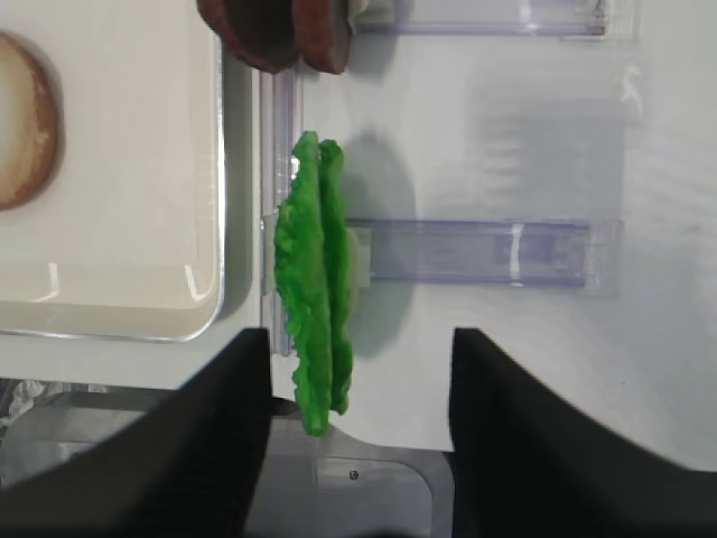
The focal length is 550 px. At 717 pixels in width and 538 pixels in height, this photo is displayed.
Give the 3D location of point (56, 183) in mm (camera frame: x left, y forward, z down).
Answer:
(166, 301, -37)

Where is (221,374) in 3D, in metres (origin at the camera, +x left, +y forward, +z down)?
(0.024, 0.095, 0.021)

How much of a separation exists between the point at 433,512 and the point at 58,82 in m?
0.513

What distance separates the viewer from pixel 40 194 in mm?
302

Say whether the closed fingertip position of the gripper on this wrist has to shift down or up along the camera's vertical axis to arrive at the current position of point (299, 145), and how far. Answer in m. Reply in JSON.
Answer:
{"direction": "up", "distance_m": 0.064}

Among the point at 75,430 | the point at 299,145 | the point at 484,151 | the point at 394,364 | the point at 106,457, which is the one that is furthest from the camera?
the point at 75,430

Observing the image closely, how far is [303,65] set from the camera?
0.283 m

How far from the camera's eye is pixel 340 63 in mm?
228

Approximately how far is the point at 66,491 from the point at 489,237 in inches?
9.84

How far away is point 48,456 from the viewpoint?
0.595m

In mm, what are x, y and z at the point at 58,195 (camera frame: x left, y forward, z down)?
(166, 302, -31)

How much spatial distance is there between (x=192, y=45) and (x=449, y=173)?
149 mm

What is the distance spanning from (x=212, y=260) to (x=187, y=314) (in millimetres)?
33

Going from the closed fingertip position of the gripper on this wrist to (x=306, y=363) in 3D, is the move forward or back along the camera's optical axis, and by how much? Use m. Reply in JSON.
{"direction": "forward", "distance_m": 0.057}

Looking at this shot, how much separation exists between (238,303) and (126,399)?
1.323 ft

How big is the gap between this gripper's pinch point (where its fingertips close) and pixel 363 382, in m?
0.191

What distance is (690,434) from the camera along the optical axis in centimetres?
29.5

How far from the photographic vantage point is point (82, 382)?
32.1cm

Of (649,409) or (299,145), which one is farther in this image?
(649,409)

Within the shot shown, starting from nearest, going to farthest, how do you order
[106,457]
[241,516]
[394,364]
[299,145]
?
[106,457], [241,516], [299,145], [394,364]

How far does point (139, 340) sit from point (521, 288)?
20.2 cm

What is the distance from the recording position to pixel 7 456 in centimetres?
60.0

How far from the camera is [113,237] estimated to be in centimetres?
30.4

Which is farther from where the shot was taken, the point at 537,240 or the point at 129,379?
the point at 129,379

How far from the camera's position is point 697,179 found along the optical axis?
0.275m

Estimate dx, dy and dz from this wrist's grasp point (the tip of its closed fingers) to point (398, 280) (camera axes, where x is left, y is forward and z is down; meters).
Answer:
(-0.020, 0.173, -0.009)

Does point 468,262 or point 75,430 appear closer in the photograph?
point 468,262
